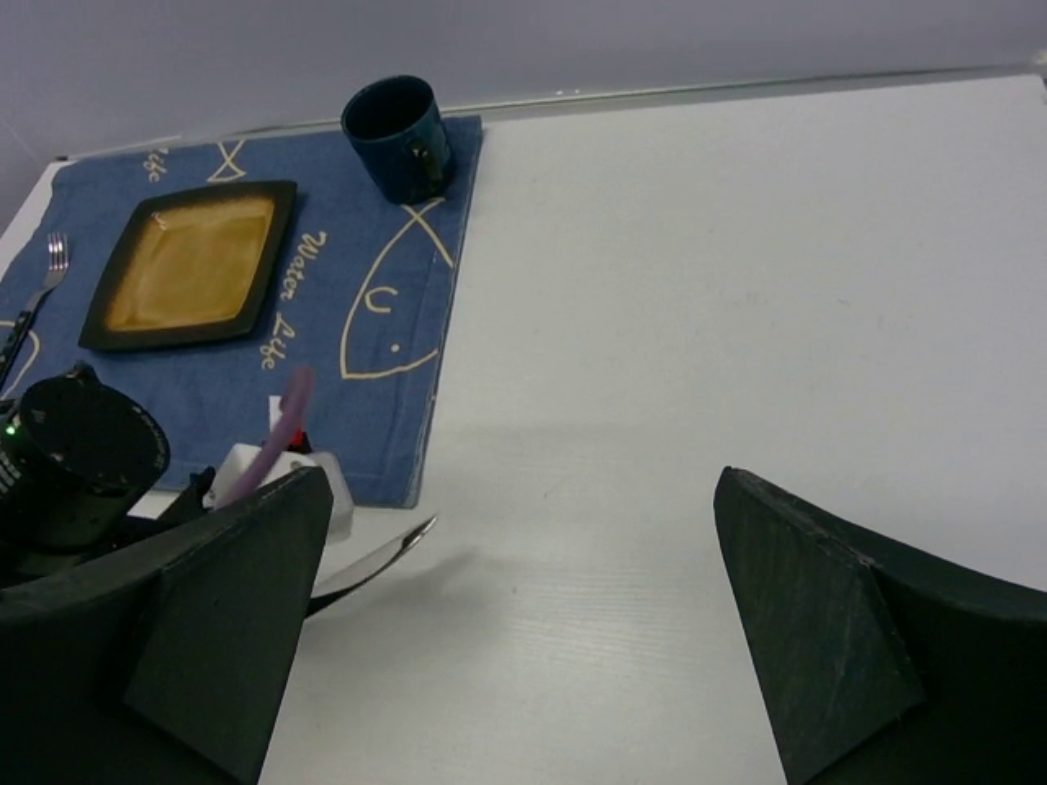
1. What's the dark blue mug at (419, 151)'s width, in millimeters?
81 mm, roughly.
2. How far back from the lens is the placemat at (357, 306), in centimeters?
Roughly 57.3 cm.
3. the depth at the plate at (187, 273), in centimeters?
Its depth is about 64.3 cm.
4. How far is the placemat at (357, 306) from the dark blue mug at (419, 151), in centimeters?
Best guess: 14.9 cm.
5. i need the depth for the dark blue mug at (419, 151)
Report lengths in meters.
Around 0.572 m.
